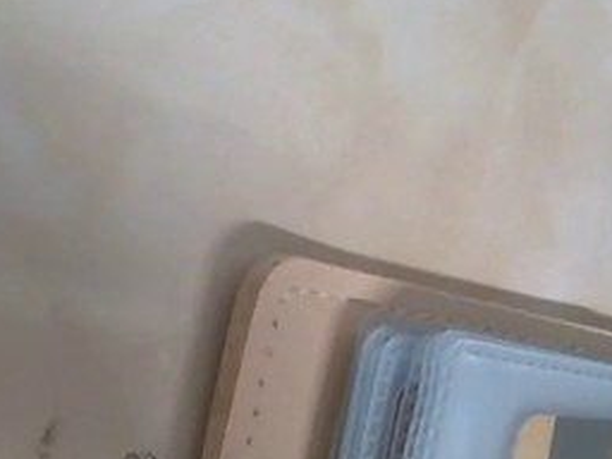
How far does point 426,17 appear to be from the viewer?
0.354ft

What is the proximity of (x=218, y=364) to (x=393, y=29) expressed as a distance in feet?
0.13

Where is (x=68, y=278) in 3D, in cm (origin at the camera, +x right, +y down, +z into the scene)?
(-2.1, 0.4, 8.4)

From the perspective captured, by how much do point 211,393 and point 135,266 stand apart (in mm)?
16

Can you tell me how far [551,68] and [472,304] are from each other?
0.03 m

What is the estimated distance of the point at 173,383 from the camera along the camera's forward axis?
3.57 inches

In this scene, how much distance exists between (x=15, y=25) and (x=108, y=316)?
0.03 meters

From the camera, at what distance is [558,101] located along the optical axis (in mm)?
122

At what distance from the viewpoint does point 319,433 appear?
0.10 metres

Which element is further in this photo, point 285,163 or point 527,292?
point 527,292

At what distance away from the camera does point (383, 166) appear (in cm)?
10.6

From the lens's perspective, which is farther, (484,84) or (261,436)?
(484,84)

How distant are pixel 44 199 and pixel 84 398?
0.061 feet

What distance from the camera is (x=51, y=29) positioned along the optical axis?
3.23 inches

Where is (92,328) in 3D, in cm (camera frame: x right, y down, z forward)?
(-2.0, 0.9, 8.5)

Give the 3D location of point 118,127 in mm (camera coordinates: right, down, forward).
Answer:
(-17, -9, 86)

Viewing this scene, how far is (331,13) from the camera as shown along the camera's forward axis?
0.328ft

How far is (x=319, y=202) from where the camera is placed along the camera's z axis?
3.96 inches

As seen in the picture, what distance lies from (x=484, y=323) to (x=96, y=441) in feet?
0.17

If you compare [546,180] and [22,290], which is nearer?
[22,290]

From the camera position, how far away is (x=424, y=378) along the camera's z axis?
0.331 feet
